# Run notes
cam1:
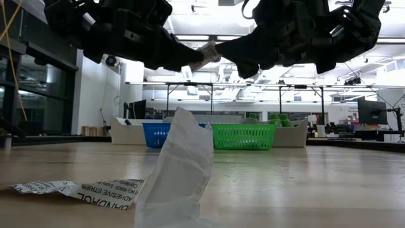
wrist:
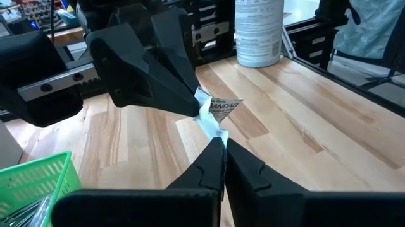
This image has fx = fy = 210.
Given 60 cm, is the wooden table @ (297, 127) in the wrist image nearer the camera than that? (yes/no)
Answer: Yes.
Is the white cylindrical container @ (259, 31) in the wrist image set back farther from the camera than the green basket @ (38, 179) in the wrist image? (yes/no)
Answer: Yes.
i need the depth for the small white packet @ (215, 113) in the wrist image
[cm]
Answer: 11.2 cm.
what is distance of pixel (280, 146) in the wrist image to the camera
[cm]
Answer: 29.4 cm.
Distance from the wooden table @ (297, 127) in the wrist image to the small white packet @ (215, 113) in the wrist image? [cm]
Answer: 25.0 cm.
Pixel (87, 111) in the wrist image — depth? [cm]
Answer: 46.1 cm.
